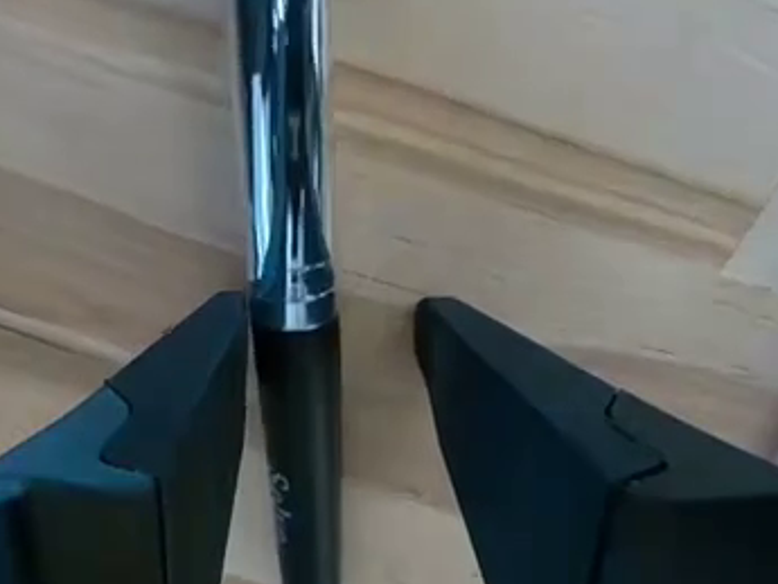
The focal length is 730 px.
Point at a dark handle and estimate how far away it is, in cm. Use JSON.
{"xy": [296, 355], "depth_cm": 9.6}
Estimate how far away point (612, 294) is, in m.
0.095
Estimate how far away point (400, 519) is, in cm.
11.9
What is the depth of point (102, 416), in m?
0.066
